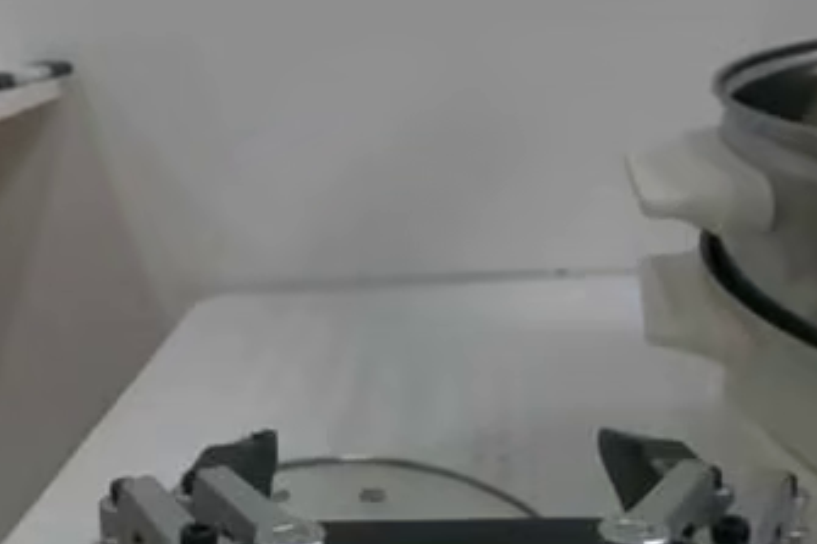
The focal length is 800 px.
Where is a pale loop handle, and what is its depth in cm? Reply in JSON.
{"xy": [701, 189], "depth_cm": 28.9}
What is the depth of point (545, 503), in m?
0.431
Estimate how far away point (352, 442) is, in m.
0.503
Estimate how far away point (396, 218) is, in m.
0.704
